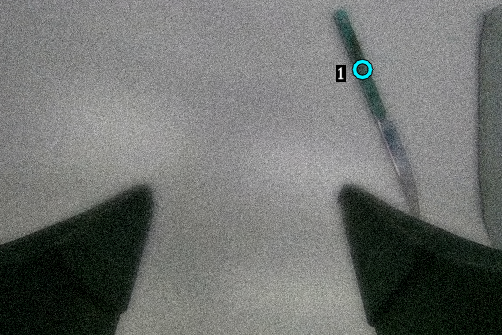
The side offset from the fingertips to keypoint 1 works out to 113 millimetres to the right.
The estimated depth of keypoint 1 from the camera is 347 millimetres.
